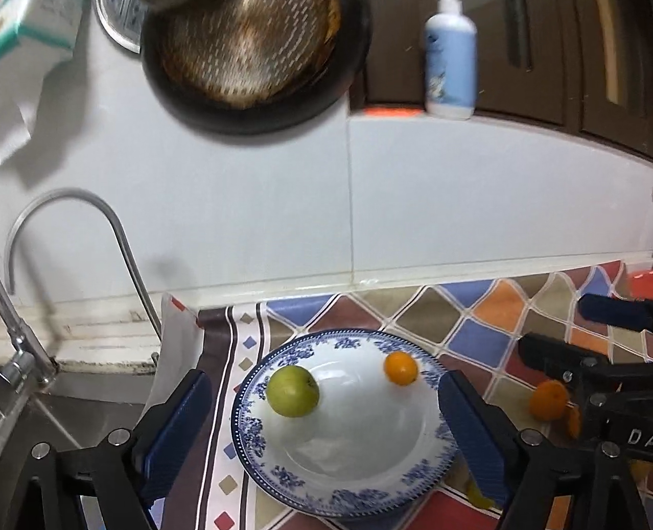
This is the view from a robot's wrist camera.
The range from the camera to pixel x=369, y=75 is 33.5 centimeters.
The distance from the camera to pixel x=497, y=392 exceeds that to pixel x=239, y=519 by 9.1 centimeters.
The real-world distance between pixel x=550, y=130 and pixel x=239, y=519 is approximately 59.3 centimeters.
